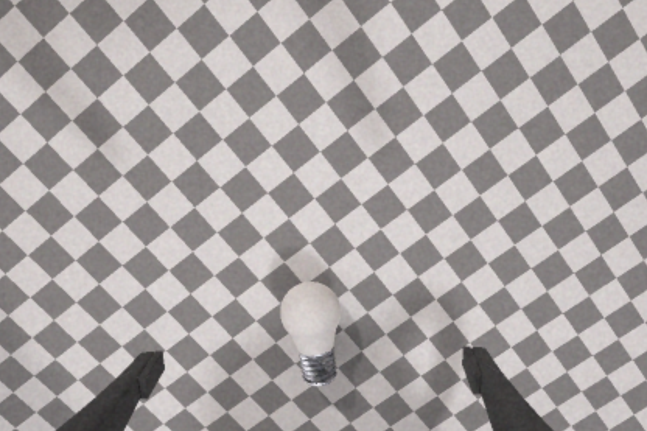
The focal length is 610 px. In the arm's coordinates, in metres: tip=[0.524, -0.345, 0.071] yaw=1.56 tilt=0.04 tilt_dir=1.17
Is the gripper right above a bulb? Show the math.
Bulb: pixel (313, 329)
Going straight down, the gripper lands at: (315, 286)
Offset right in the picture ≈ -0.001 m
Offset up in the picture ≈ -0.011 m
Picture right, in the arm's axes = (cos(yaw), sin(yaw)) = (cos(1.56), sin(1.56)) = (0.011, 1.000)
Picture up, in the arm's axes = (-sin(yaw), cos(yaw)) = (-1.000, 0.011)
Move = offset right · picture right + offset up · picture up = -0.001 · (0.011, 1.000) + (-0.011) · (-1.000, 0.011) = (0.011, -0.001) m
Target = tip + move = (0.524, -0.345) + (0.011, -0.001) = (0.535, -0.346) m
Distance to move = √(0.011² + (-0.001)²) = 0.011 m
Lined up (within 0.02 m)? 0.011 < 0.02, so yes
